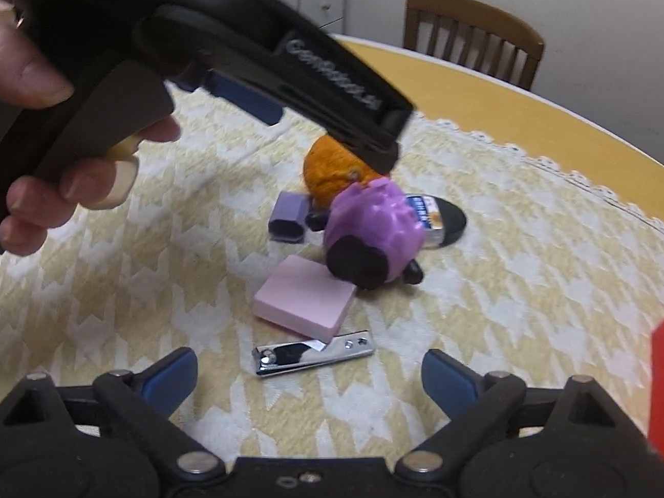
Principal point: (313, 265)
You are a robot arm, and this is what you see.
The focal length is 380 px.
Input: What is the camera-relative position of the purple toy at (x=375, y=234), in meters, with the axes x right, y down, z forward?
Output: (0.031, -0.014, 0.181)
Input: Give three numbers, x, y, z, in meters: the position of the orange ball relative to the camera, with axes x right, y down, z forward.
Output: (0.012, -0.054, 0.211)
